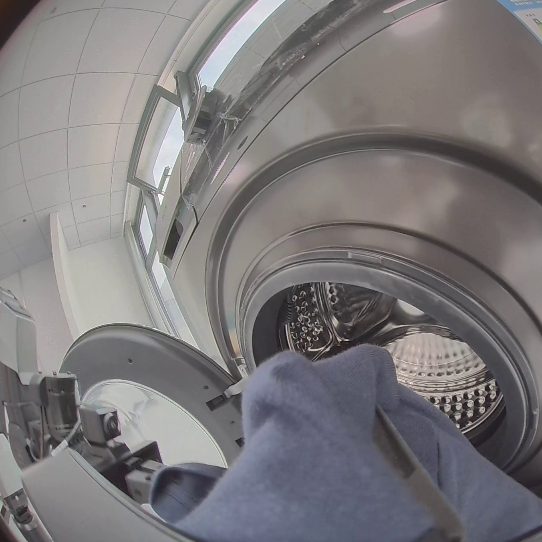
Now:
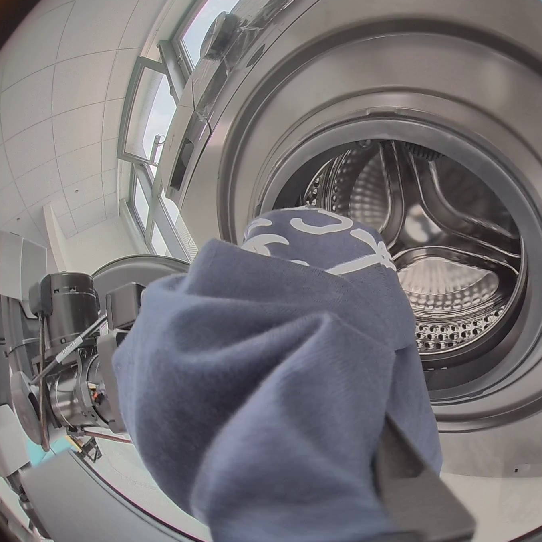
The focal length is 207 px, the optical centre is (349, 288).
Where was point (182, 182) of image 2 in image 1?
[173, 257]
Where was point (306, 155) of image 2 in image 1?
[287, 281]
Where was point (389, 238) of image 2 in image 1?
[381, 313]
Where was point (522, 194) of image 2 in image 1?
[507, 359]
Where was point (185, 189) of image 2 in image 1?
[175, 266]
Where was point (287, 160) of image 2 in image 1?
[269, 280]
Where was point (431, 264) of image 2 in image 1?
[423, 338]
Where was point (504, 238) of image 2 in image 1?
hidden
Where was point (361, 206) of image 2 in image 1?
hidden
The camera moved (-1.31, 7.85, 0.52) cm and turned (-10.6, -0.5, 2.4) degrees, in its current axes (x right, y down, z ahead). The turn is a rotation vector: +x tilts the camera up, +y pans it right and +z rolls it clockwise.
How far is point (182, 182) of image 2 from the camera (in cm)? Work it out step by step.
Match in image 1: (173, 257)
Lens distortion: too large to triangulate
Depth by eye: about 25.2 cm
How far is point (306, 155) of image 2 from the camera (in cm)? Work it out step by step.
Match in image 1: (287, 281)
Lens distortion: too large to triangulate
Depth by eye: about 15.4 cm
